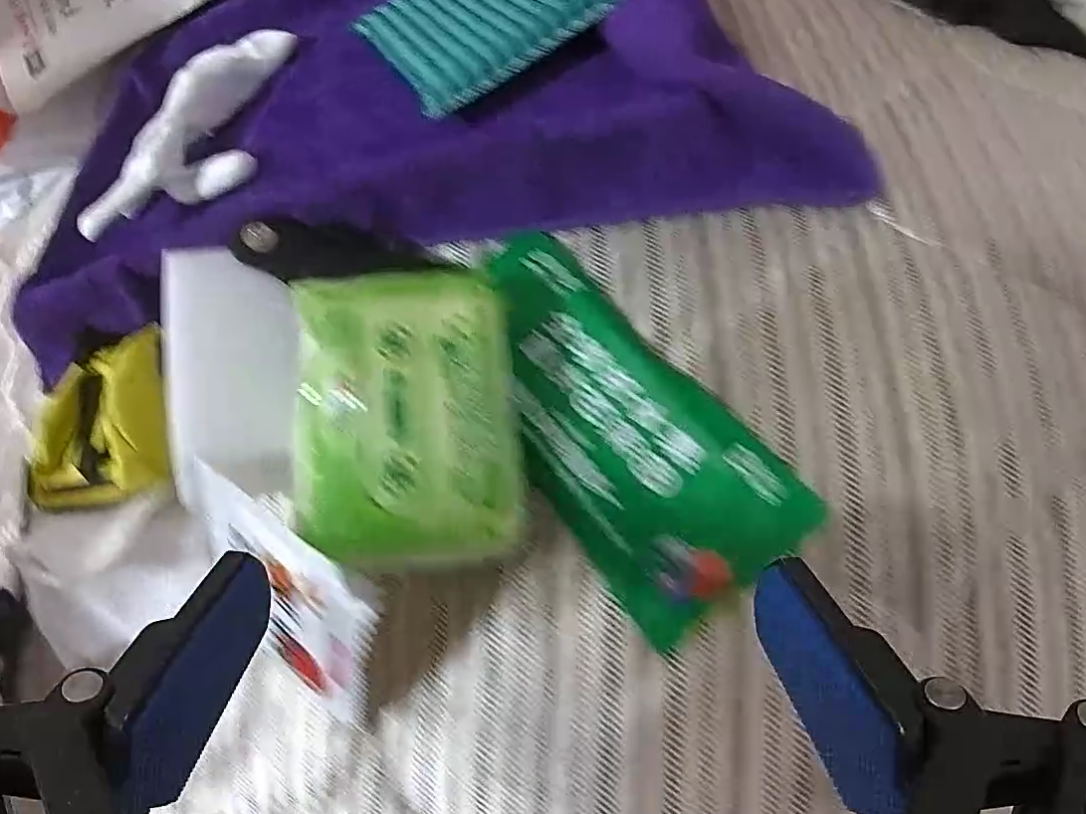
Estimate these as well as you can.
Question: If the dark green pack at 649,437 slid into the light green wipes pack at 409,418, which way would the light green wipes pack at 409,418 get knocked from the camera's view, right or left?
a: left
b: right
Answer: a

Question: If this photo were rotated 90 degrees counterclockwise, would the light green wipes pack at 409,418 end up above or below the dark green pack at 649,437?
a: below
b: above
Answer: a

